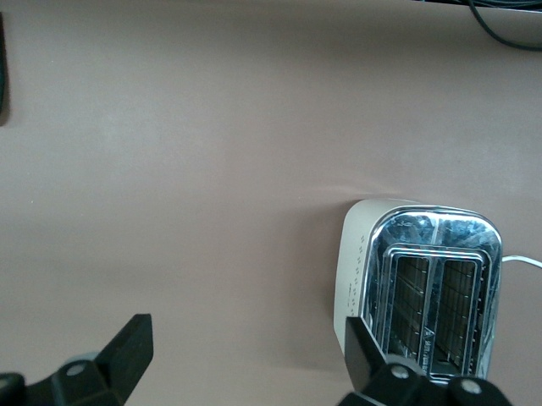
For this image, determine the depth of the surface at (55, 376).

Approx. 4.0 inches.

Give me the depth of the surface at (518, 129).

Approx. 20.7 inches.

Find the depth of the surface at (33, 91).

Approx. 20.9 inches.

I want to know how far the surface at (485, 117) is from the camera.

Approx. 20.7 inches.

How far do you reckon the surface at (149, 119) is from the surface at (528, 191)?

Approx. 24.9 inches.

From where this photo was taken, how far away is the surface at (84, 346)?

Approx. 22.2 inches.

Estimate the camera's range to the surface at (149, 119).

Approx. 20.9 inches.

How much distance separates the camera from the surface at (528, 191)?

Approx. 21.0 inches.

